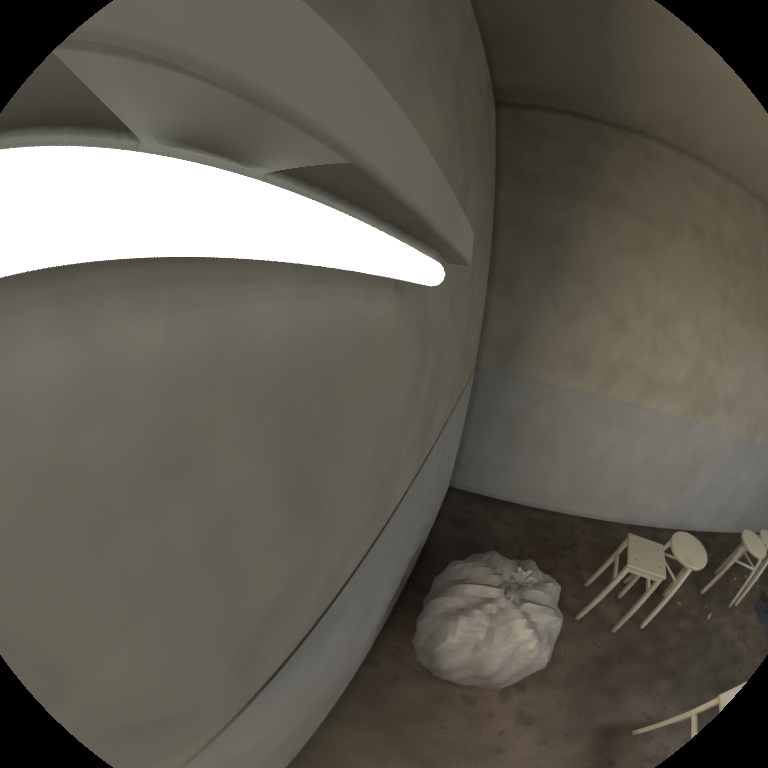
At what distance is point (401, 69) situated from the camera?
170 millimetres

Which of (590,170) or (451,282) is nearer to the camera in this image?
(451,282)

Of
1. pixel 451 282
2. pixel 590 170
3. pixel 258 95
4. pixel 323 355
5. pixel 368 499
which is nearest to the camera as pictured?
pixel 258 95

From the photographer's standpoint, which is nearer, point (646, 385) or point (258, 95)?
point (258, 95)

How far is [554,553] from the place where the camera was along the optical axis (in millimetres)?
1287

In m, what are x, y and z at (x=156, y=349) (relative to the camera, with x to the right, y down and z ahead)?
(-0.090, -0.014, 0.086)

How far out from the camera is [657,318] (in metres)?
1.082

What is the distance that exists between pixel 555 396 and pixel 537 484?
2.098 feet

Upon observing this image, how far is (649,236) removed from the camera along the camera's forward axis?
96.6 centimetres

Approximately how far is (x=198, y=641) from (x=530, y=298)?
175.3cm

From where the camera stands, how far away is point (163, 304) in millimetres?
85

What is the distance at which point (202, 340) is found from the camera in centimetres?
10.7

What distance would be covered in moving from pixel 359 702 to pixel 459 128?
1.740 meters

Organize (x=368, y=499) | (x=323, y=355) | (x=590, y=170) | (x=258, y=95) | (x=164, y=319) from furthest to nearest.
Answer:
(x=590, y=170) > (x=368, y=499) > (x=323, y=355) > (x=164, y=319) > (x=258, y=95)

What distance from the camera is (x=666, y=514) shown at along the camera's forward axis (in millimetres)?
1232

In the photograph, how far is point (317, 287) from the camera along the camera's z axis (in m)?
0.175

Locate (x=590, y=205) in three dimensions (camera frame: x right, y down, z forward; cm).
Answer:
(118.5, -102.4, 108.8)

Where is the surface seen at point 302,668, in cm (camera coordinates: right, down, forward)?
(-12.0, 41.7, 25.2)

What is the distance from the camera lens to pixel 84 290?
0.171ft

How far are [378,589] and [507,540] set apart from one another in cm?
123.3

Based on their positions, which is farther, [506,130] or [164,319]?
[506,130]

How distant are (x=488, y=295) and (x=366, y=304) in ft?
4.860

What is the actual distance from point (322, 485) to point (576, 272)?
66.47 inches
